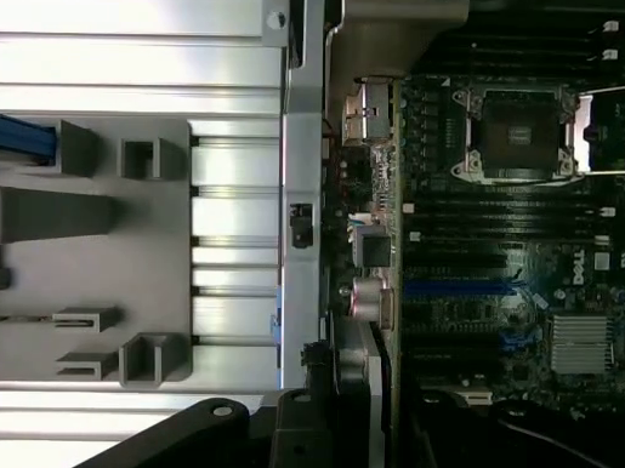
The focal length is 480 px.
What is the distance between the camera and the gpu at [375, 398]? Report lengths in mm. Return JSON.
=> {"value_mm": 115}
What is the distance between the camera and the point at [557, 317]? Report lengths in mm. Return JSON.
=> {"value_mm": 352}
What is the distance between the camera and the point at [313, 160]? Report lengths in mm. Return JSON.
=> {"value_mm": 210}
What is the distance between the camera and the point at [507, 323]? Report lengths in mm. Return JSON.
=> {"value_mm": 361}
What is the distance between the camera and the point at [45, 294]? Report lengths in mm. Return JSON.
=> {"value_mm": 385}
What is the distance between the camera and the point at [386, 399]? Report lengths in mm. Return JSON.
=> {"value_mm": 118}
